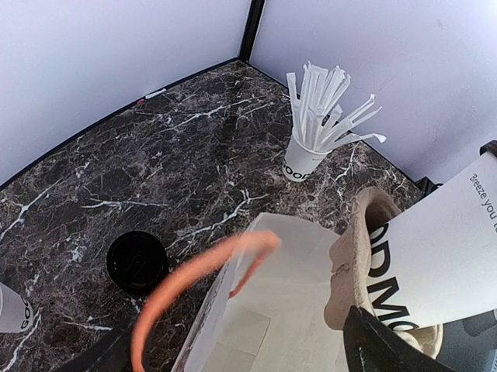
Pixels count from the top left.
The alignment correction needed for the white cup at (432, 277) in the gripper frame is 8.1 centimetres right and 1.4 centimetres up.
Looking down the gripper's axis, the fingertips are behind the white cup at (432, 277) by 0.5 centimetres.
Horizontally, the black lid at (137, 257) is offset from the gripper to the left.
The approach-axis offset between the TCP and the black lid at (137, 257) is 22.6 centimetres.
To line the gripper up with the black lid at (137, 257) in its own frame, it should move 15.8 centimetres left and 15.5 centimetres down.
